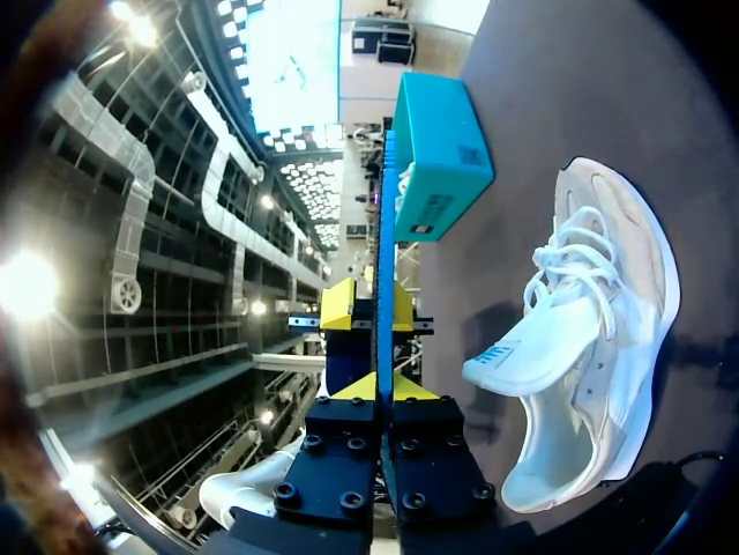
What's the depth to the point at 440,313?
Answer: 0.69 m
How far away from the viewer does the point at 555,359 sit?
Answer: 0.09 m
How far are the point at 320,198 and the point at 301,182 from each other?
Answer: 0.88 m
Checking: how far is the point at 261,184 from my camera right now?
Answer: 6.85 m
